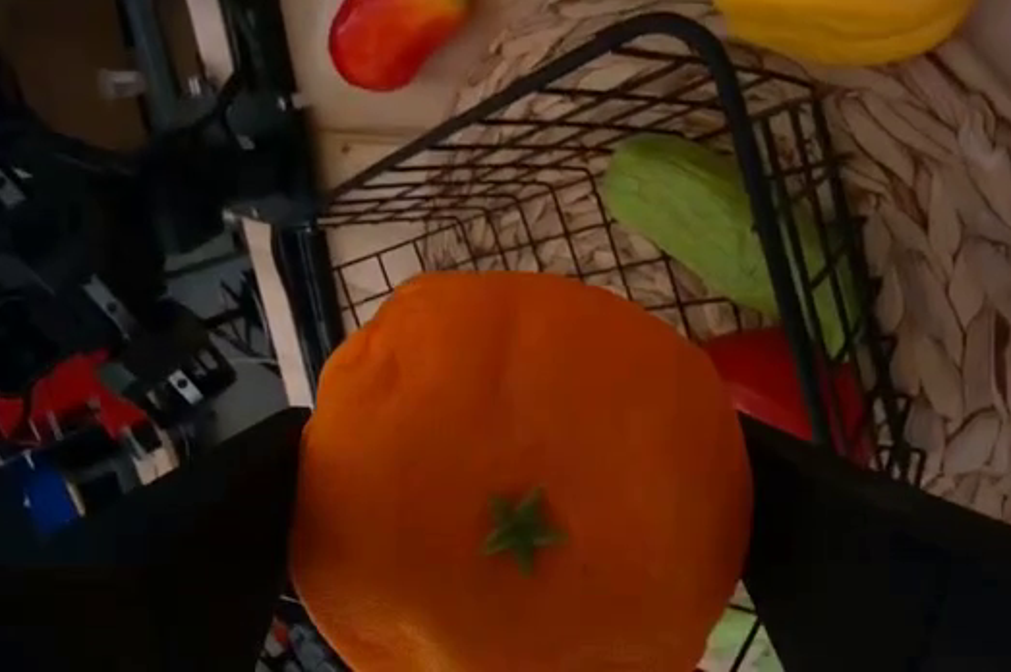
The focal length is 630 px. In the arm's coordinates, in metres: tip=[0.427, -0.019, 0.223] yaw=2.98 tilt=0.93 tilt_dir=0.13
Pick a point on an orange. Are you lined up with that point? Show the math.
Orange: at (522, 516)
Where the gripper would land, going straight down: (787, 283)
Offset right in the image ≈ 0.021 m (measured in the arm's xy plane; from this camera angle, the point appears left of the landing spot)
Offset up in the image ≈ 0.014 m (measured in the arm's xy plane; from this camera angle, the point appears below the landing spot)
Image right, in the arm's axes = (cos(yaw), sin(yaw)) = (cos(2.98), sin(2.98)) = (-0.987, 0.161)
Image up, in the arm's axes = (-sin(yaw), cos(yaw)) = (-0.161, -0.987)
Move = offset right × image right + offset up × image up = 0.021 × (-0.987, 0.161) + 0.014 × (-0.161, -0.987) = (-0.023, -0.010) m
Goal = tip + move = (0.427, -0.019) + (-0.023, -0.010) = (0.404, -0.029) m
Distance to move = √((-0.023)² + (-0.010)²) = 0.025 m
Lined up (within 0.02 m)? 0.025 ≥ 0.02, so no
